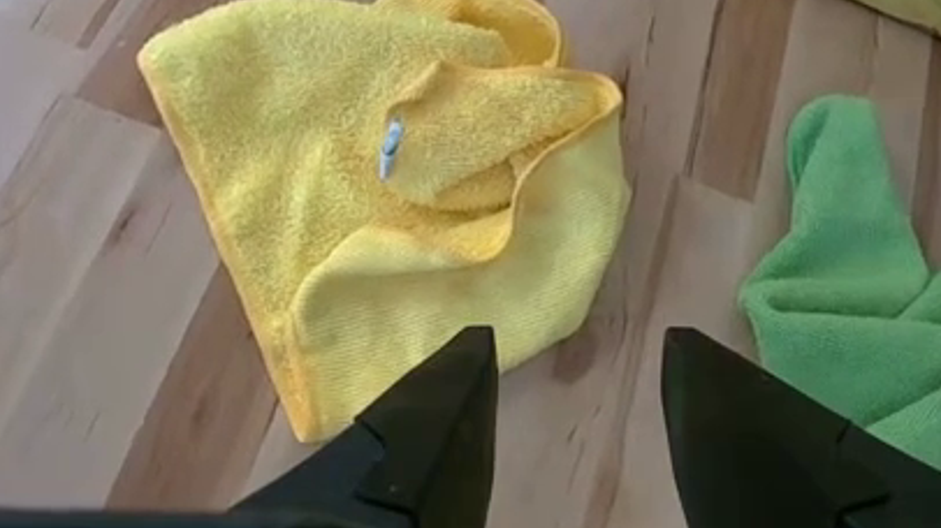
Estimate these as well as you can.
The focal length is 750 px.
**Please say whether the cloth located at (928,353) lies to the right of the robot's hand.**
yes

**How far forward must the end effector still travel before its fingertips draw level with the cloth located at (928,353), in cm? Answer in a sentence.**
The approach-axis offset between the TCP and the cloth located at (928,353) is 19.1cm.

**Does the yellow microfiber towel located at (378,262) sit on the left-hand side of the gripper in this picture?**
yes

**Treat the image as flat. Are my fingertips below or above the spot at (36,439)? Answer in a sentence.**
The fingertips appear above the spot at (36,439) in the image.

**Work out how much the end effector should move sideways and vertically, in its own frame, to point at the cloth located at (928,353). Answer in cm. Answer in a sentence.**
To center the cloth located at (928,353) on the tool axis, the gripper moves 16.6cm right and 10.3cm down.

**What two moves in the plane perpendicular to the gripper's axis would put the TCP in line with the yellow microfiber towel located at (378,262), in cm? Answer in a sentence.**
Aligning the claw with the yellow microfiber towel located at (378,262) in gripper coordinates takes 6.7cm left and 5.7cm down.

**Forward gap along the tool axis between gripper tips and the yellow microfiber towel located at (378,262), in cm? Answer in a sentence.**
The forward distance from the fingertips along the gripper's pointing direction to the yellow microfiber towel located at (378,262) is 18.2cm.

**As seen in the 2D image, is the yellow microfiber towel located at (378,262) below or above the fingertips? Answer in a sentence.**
The yellow microfiber towel located at (378,262) appears above the fingertips in the 2D image.

